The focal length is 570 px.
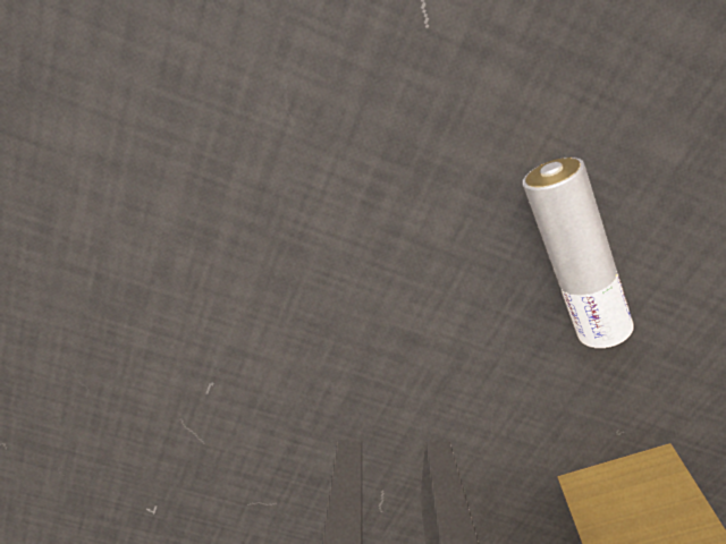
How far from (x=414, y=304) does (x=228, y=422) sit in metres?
0.072

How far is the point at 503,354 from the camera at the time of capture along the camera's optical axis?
169mm

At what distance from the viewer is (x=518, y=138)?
0.138 metres

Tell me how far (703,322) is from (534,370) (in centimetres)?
4.9

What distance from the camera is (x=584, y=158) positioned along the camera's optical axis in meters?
0.140

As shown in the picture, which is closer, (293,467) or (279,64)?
(279,64)

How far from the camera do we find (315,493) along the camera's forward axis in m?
0.198

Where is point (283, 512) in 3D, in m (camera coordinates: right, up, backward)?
(-0.028, -0.086, -0.202)

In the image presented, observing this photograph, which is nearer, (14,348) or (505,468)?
(14,348)

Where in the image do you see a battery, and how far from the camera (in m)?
[579,251], 0.136 m

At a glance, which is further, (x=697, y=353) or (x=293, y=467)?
(x=293, y=467)

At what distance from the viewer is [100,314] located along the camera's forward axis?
0.532 feet

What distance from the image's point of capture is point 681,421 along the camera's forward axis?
0.181 m

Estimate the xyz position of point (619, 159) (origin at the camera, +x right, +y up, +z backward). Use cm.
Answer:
(6.3, 2.8, -14.0)

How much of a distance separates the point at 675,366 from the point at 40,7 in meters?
0.191

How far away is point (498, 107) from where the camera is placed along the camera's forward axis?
134 mm

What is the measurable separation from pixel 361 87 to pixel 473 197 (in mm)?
39

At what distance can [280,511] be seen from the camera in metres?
0.202
